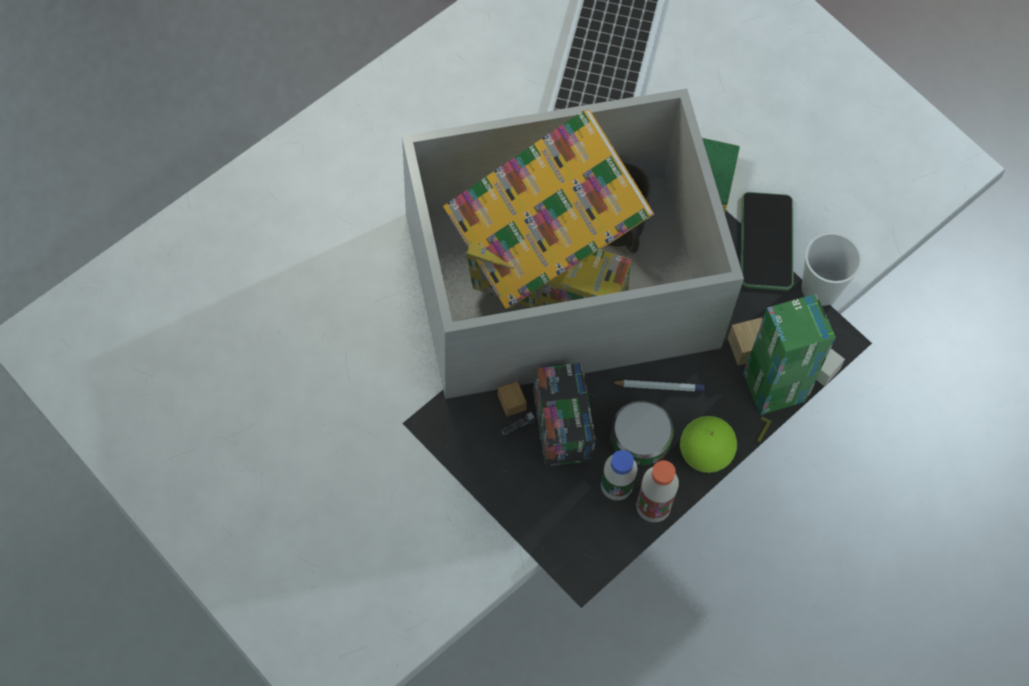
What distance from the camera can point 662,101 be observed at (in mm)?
2491

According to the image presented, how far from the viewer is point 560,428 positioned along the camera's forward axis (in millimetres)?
2431

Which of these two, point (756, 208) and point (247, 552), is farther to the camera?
point (756, 208)

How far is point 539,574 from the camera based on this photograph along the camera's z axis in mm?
3158

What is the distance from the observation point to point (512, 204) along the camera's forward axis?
7.902 feet

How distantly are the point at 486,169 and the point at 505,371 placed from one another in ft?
0.965

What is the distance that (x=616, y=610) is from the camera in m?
3.135

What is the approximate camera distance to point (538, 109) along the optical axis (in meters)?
2.734

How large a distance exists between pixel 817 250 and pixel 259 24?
149.2 cm

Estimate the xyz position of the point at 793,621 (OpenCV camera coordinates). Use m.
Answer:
(0.483, 0.483, 3.137)

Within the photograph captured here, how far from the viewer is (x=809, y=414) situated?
3301 mm

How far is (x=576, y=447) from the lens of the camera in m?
2.444

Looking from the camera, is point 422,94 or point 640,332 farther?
point 422,94

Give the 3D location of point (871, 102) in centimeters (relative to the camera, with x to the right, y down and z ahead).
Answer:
(54.3, -36.7, 275.8)

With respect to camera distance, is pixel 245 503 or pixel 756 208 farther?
pixel 756 208

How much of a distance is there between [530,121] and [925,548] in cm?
121.5

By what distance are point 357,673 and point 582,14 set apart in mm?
1076
